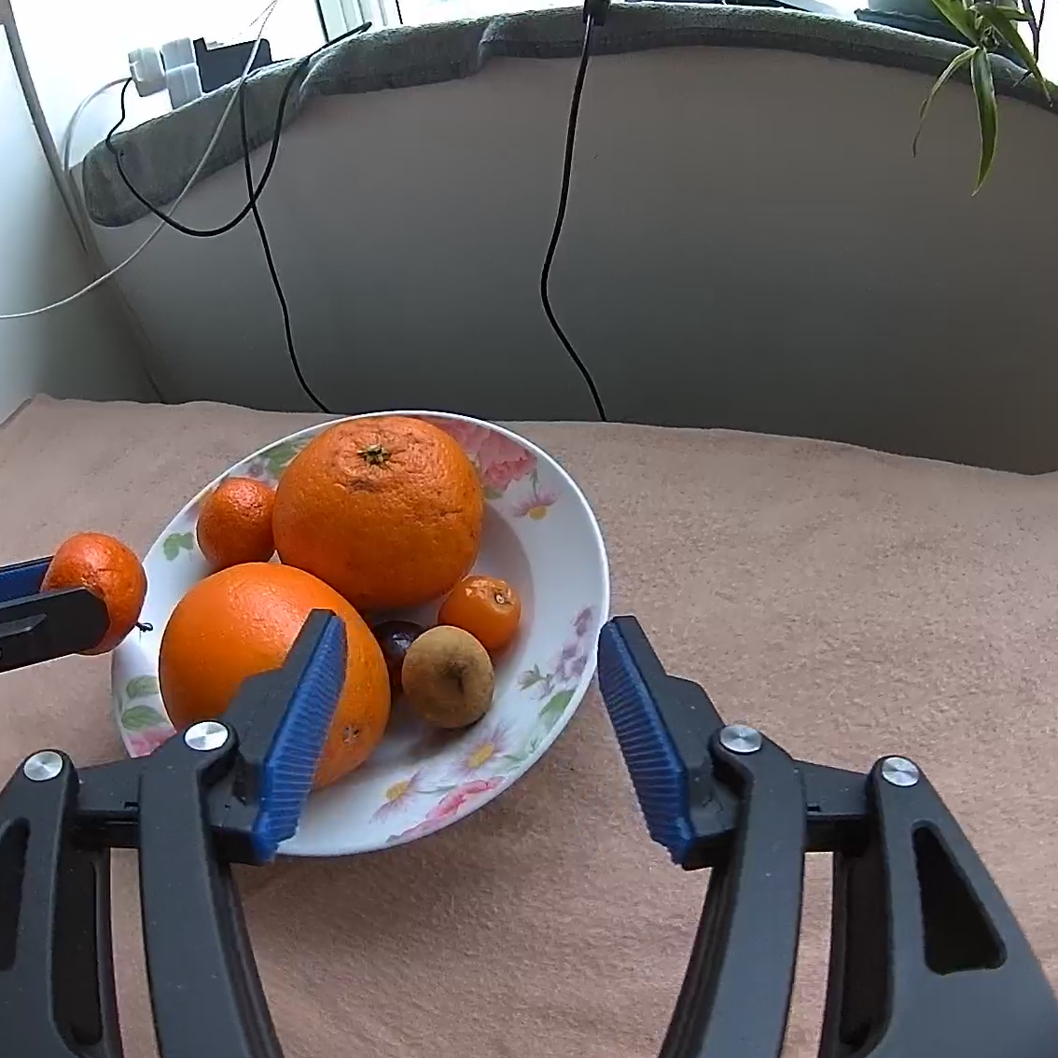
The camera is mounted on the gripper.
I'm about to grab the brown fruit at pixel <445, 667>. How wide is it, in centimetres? 2.6 cm
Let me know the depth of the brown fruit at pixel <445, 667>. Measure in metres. Depth: 0.154 m.
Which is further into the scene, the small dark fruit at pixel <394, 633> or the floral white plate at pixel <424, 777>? The small dark fruit, it's more distant.
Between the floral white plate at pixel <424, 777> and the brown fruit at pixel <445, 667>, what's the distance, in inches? I'd say 1.3 in.
